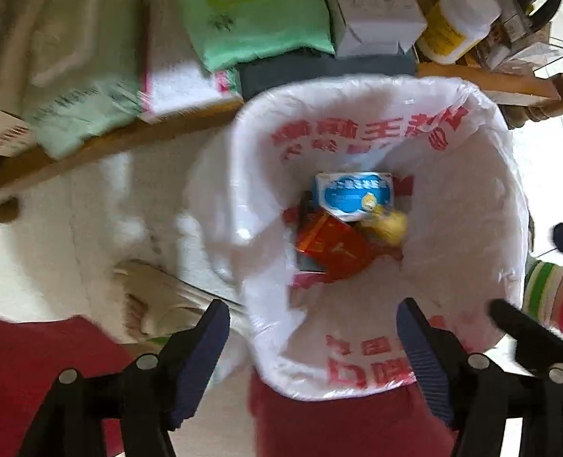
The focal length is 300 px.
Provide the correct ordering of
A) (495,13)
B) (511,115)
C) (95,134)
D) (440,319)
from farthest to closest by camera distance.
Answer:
1. (511,115)
2. (440,319)
3. (95,134)
4. (495,13)

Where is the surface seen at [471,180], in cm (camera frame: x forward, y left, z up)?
(22.1, -16.7, 4.3)

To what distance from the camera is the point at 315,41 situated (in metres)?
0.179

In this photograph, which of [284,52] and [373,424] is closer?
[284,52]

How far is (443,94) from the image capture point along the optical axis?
0.180 m

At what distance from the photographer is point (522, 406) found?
1.82 inches

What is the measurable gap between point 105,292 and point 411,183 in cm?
47.7

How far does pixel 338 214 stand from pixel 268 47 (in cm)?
21.7

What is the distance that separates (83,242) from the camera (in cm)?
40.3

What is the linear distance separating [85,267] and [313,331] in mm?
384

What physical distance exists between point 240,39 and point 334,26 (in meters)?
0.067

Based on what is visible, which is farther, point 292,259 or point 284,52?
point 292,259

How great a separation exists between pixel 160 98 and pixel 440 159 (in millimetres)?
262

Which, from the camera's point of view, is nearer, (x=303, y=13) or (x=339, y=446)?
(x=303, y=13)

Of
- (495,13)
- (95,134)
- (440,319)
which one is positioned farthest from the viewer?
(440,319)

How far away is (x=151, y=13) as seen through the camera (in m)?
0.196

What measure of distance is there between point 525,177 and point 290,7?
0.498m

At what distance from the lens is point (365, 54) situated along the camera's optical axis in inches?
7.76

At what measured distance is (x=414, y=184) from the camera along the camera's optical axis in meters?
0.329

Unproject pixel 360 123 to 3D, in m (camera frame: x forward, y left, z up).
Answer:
(0.214, -0.060, 0.082)

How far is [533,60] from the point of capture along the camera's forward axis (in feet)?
0.591

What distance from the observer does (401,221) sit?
33.6 cm

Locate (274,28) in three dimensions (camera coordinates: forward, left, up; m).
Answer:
(0.168, 0.008, 0.135)
